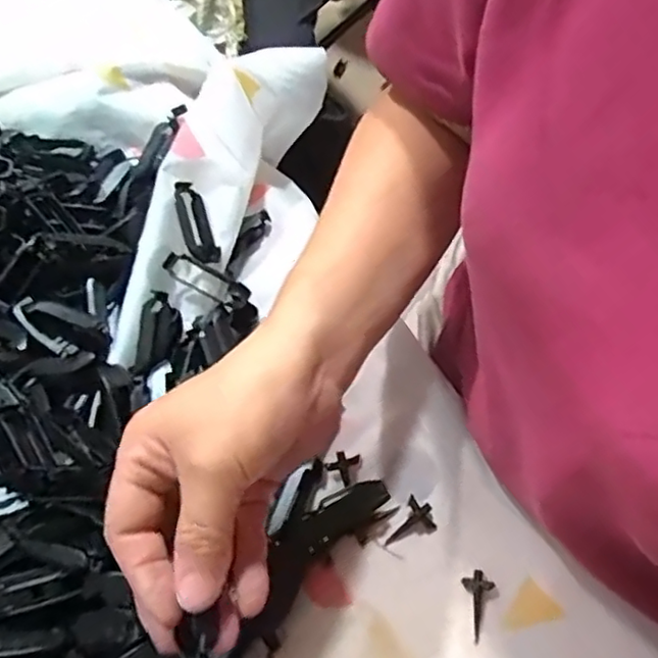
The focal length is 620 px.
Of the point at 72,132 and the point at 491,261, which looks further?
the point at 72,132

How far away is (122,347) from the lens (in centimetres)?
38.5

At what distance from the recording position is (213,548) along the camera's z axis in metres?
0.24

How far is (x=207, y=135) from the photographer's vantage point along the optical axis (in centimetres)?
41.4

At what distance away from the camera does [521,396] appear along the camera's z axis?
0.26 m

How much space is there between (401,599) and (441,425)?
3.78 inches

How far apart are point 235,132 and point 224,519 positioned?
0.901 ft

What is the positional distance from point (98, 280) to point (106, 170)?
9.7cm

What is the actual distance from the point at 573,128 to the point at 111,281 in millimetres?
310

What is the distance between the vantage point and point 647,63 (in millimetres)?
178

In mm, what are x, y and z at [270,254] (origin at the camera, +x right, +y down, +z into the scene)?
(-41, -54, 449)

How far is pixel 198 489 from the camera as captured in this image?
244mm

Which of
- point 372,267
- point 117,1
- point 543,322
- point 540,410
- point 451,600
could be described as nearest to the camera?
point 543,322

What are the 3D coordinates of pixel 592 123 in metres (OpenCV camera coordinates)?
(0.089, -0.070, 0.198)

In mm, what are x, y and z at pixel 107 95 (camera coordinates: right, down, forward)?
(-166, -178, 479)

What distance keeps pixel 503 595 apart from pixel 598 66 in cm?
26.3

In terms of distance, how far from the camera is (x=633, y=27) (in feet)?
0.58

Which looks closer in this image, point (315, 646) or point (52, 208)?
point (315, 646)

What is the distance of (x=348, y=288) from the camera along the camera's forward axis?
0.965 feet

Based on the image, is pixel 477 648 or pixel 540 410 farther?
pixel 477 648

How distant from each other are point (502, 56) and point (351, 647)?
0.30 meters

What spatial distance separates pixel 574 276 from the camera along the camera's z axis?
212mm

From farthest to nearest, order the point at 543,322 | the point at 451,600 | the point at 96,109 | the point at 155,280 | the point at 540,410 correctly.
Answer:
the point at 96,109 > the point at 155,280 > the point at 451,600 > the point at 540,410 > the point at 543,322
